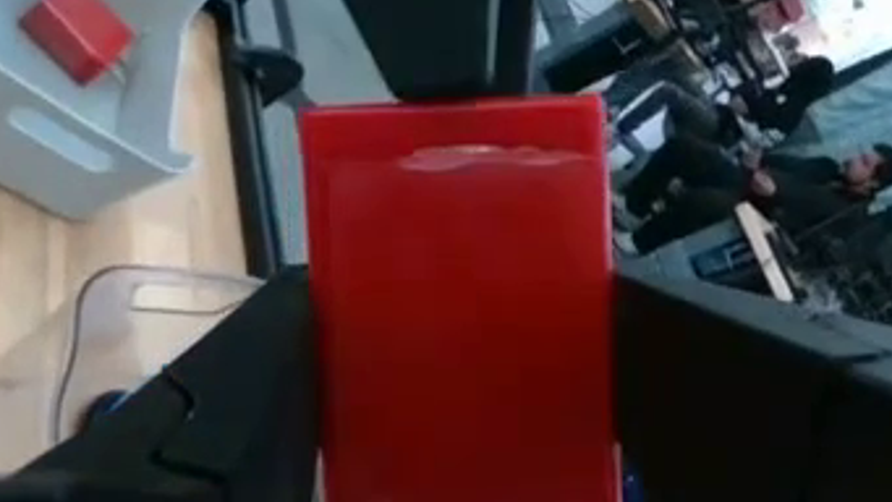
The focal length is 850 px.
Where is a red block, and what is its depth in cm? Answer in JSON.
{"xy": [69, 22], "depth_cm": 51.9}
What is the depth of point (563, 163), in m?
0.10
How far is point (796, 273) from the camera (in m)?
2.87
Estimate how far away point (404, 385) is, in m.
0.10
